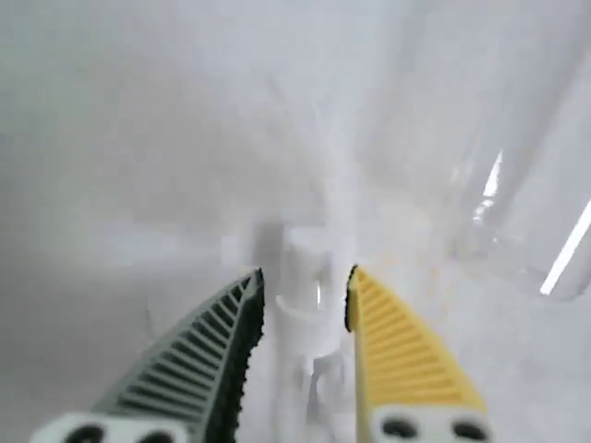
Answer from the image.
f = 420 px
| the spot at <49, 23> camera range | 111 millimetres |
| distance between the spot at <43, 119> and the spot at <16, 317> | 75 millimetres |
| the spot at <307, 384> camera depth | 166 millimetres |
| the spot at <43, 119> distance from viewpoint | 122 millimetres |
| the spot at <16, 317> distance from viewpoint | 150 millimetres |
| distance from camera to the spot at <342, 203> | 135 millimetres |
